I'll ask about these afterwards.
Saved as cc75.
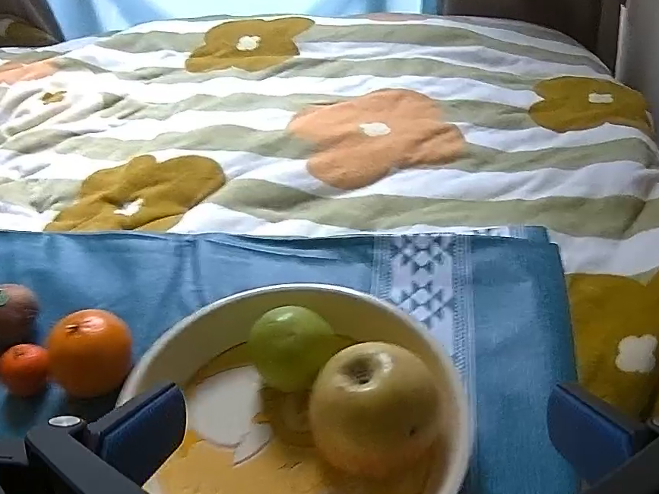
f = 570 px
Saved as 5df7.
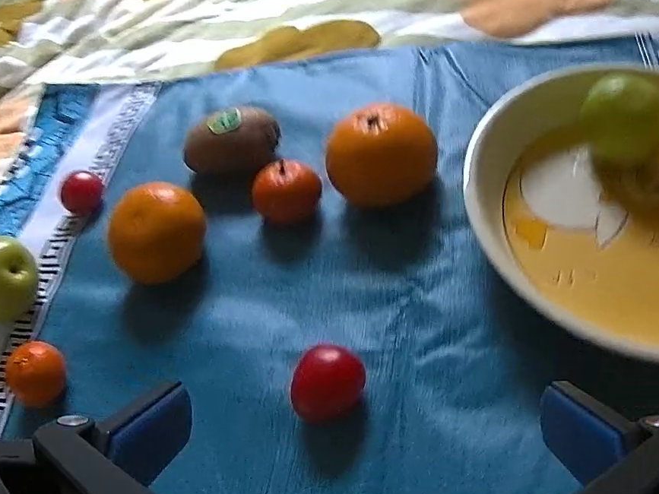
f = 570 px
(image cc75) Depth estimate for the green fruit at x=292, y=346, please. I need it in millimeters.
325 mm, roughly.
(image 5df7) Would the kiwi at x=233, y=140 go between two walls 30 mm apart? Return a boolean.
False
